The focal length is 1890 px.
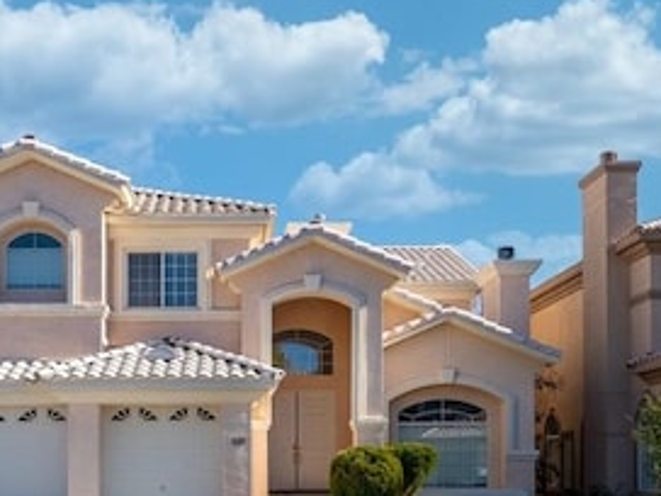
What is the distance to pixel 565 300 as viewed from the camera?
47.5m

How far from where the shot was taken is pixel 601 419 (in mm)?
42159

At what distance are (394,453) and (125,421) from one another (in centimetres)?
510

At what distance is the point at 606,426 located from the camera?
1647 inches

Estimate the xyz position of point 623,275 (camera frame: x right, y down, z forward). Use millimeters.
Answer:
(6361, 597, 42033)

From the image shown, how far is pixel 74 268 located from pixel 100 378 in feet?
11.1

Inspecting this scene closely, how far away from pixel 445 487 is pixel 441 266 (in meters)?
9.36

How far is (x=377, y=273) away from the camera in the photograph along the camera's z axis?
125 ft

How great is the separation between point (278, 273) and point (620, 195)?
8.55 meters

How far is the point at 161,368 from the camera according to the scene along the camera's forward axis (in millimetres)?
35458

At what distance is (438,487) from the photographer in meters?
39.3

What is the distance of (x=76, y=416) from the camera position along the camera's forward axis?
3539cm

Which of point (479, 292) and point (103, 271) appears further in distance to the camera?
point (479, 292)

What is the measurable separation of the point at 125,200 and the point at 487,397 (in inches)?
337

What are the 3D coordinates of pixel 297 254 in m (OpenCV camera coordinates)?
(-0.66, 0.12, 38.06)

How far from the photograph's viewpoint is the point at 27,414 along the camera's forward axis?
35905 mm

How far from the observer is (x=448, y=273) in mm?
46823

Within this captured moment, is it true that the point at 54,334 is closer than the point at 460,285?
Yes

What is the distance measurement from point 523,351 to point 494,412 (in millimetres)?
1449

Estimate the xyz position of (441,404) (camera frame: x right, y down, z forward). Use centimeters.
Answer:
(228, 325, 3982)

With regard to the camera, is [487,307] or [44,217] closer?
[44,217]
